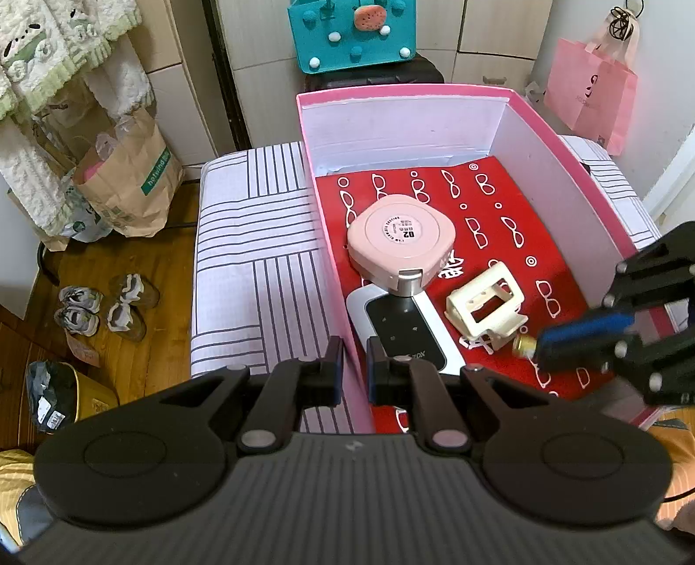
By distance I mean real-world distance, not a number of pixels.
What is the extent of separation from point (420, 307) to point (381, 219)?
0.244 ft

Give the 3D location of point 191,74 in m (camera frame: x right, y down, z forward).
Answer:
(-0.516, -0.675, 0.825)

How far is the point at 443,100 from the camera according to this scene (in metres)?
0.256

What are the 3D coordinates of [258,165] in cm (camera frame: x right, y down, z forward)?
(-10.3, -13.4, 35.2)

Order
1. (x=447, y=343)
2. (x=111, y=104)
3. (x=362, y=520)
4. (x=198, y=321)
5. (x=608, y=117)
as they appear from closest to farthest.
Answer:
1. (x=362, y=520)
2. (x=447, y=343)
3. (x=198, y=321)
4. (x=608, y=117)
5. (x=111, y=104)

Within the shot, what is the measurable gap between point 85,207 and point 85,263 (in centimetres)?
42.0

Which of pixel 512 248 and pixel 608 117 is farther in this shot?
pixel 608 117

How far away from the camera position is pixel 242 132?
0.993 m

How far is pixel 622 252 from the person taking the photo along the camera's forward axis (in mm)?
177

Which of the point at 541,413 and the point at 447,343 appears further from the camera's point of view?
the point at 447,343

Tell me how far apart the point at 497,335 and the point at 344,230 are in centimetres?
15.1

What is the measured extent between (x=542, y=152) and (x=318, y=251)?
0.226m

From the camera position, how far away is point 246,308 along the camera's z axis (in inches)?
10.58

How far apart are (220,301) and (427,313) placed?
0.567ft

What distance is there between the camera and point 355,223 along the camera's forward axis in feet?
0.825

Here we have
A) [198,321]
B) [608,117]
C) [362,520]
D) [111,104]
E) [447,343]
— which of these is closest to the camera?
[362,520]

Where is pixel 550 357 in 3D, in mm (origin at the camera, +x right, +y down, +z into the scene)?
(114, 43, 155)

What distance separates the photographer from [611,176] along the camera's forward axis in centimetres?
35.8

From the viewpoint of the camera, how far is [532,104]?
3.023ft

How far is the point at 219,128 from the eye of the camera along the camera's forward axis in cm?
108.5

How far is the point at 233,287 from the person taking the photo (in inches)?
10.94

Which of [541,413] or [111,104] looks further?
[111,104]

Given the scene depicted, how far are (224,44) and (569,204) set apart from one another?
3.044ft
